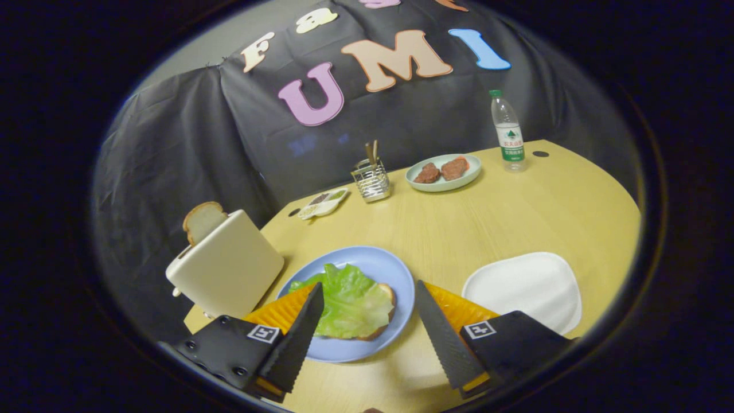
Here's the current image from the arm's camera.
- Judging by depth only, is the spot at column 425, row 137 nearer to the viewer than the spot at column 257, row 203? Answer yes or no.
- Yes
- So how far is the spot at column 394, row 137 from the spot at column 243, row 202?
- About 82.1 cm
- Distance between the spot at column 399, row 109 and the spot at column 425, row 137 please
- About 16.8 cm
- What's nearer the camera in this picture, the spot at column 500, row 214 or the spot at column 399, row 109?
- The spot at column 500, row 214
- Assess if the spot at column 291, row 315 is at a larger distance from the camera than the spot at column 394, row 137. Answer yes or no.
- No
